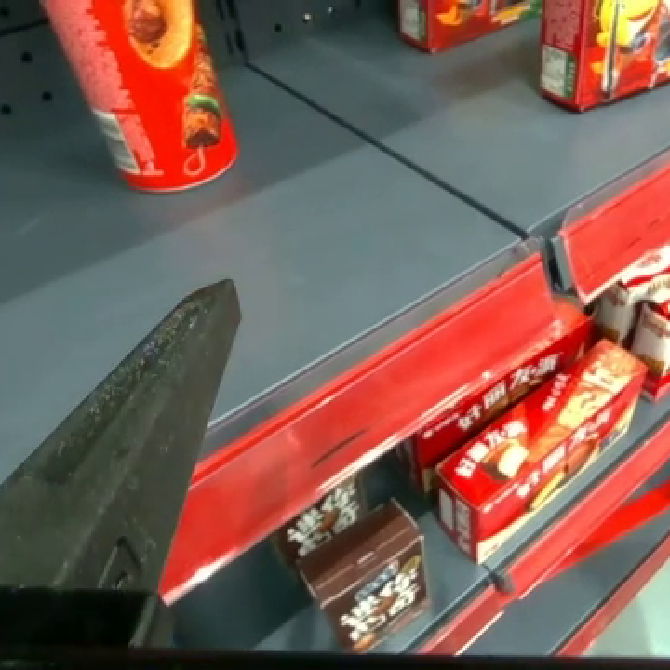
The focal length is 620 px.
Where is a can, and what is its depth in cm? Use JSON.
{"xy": [134, 40], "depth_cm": 27.3}
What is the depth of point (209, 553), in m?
0.230
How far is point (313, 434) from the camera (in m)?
0.245
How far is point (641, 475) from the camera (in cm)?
67.8
